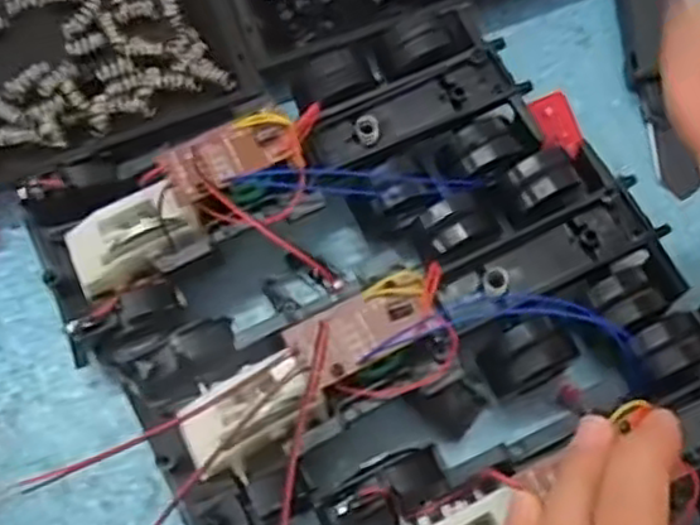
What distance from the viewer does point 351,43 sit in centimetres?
33.8

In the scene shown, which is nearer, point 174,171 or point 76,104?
point 174,171

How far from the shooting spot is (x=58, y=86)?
1.156ft

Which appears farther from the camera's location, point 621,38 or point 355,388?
point 621,38

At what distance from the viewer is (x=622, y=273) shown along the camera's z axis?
0.954 ft

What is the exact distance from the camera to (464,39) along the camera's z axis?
32.6 centimetres

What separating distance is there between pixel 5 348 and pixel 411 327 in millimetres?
167

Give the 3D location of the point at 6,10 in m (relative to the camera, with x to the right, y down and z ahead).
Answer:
(-0.151, -0.111, 0.369)

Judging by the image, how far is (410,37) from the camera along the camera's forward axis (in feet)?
1.091

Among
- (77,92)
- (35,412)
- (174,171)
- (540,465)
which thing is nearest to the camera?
(540,465)

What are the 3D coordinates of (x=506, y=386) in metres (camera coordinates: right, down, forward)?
(0.054, 0.043, 0.286)

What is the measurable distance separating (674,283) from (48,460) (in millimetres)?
237

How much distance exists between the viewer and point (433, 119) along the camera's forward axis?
0.320 metres

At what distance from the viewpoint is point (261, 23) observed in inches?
13.80

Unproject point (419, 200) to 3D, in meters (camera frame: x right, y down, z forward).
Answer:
(0.026, -0.023, 0.309)

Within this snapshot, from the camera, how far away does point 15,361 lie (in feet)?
1.059

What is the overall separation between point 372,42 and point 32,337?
0.178 meters

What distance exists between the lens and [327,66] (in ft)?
1.089

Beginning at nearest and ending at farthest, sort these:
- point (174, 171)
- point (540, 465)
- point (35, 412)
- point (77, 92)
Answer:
point (540, 465)
point (174, 171)
point (35, 412)
point (77, 92)

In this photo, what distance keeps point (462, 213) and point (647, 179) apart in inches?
3.36

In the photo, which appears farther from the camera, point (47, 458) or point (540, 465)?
point (47, 458)

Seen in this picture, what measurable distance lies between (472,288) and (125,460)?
142 mm

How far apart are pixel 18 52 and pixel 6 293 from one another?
0.108 meters
